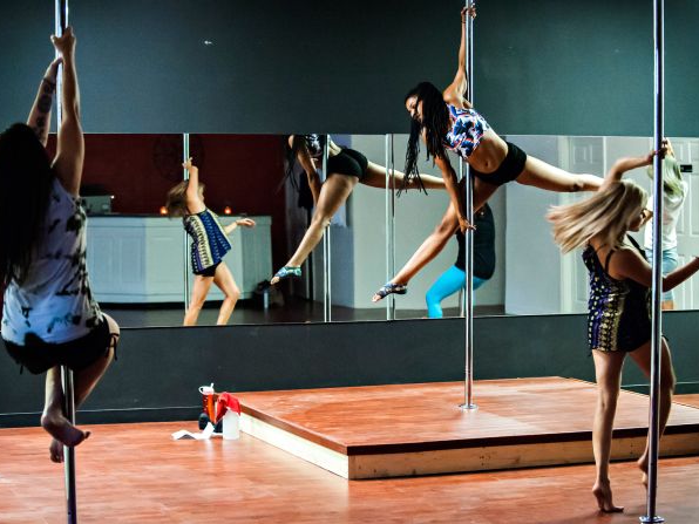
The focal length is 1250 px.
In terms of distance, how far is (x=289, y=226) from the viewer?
9.03 m

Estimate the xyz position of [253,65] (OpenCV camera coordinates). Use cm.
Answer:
(-70, -145, 916)

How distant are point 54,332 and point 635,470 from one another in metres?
4.02

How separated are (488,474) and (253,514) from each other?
155cm

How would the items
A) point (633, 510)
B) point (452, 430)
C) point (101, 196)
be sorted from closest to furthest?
1. point (633, 510)
2. point (452, 430)
3. point (101, 196)

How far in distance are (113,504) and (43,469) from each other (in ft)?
3.68

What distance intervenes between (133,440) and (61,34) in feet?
14.5

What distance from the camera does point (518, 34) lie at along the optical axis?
9.74 meters

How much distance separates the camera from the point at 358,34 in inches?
368

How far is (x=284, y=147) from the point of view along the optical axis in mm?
9053

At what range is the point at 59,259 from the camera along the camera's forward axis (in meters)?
4.35

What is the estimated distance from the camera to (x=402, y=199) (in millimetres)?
9197

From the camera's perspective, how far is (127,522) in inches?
237

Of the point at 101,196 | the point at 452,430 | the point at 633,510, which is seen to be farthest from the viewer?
the point at 101,196

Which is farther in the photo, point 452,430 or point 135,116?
point 135,116

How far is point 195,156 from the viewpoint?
8825mm

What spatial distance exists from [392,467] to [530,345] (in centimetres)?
308

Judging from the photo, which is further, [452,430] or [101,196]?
[101,196]

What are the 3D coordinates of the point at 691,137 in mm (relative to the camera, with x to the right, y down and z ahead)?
(2762, -1004, 10087)

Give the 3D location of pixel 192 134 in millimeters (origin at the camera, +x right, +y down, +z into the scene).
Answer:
(-1113, -909, 8864)

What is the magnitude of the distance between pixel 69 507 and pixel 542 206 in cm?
586

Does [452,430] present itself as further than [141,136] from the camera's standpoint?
No

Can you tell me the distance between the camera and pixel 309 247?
9.00 m
